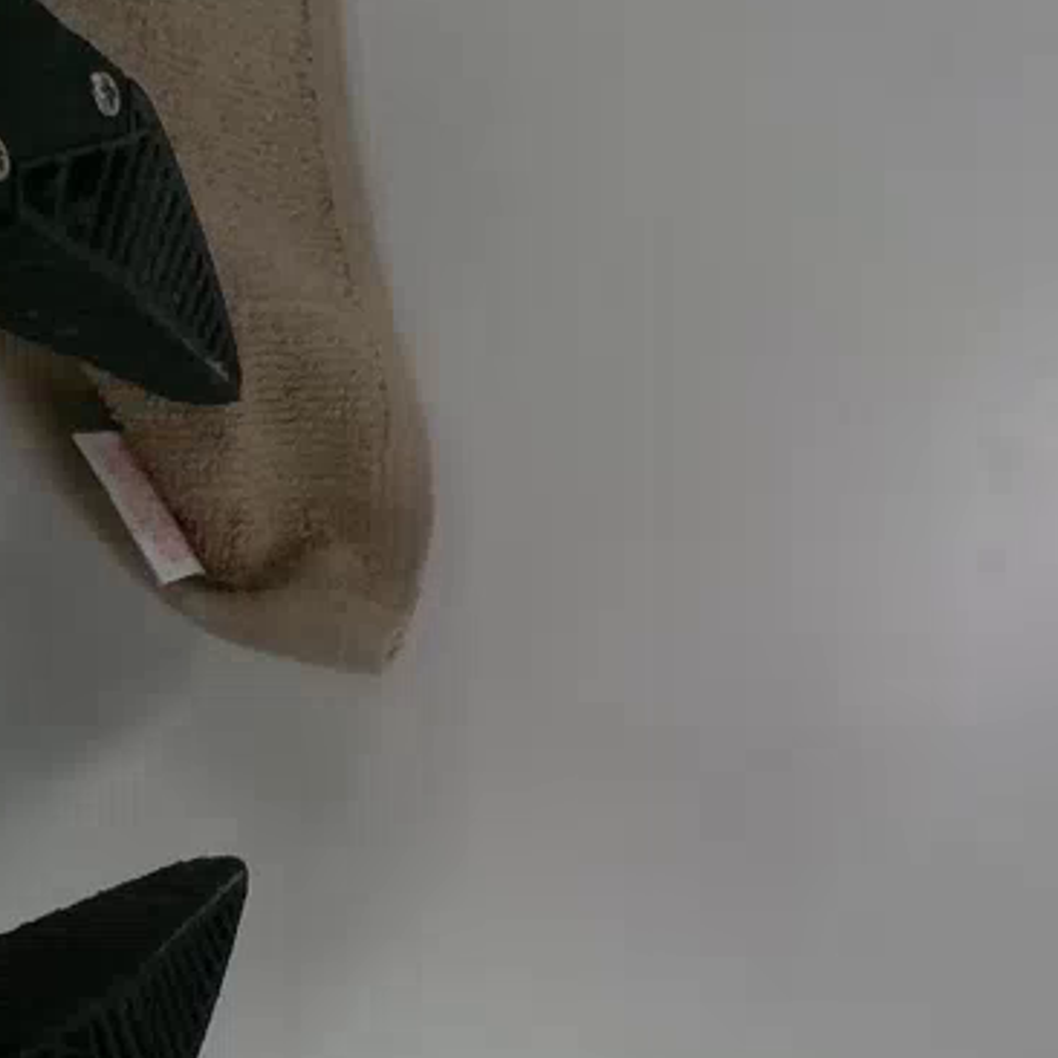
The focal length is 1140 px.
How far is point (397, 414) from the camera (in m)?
0.23
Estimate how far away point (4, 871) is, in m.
0.19
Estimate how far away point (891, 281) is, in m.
0.29
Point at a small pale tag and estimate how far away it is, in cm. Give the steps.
Pixel: (137, 504)
Edge pixels: (96, 432), (182, 579)
Span in pixels = √((182 − 96)² + (579 − 432)²) = 170 px
Actual span ≈ 3.0 cm
Depth = focal length × actual span ÷ span in pixels = 1140 × 3.0 ÷ 170 = 20.1 cm
